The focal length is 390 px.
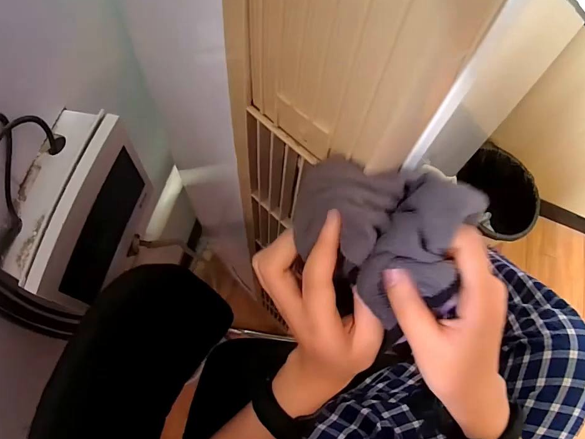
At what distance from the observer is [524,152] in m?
0.933

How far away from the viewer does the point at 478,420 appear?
8.14 inches

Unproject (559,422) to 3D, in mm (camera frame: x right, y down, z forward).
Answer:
(265, 201, 279)

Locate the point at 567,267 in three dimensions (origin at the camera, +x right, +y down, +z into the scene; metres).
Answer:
(1.001, 0.160, 1.149)

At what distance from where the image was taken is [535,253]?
46.52 inches

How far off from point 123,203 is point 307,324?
1.106ft

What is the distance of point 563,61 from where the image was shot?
64.4 cm

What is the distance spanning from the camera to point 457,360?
0.638ft

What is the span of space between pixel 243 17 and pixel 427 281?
0.525 feet

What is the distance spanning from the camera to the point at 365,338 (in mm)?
230

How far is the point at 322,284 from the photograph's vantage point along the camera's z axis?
0.200 metres

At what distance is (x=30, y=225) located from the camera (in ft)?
1.046

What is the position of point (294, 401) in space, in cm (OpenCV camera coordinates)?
(0.0, 14.1, 27.8)

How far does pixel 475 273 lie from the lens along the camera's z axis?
180 mm
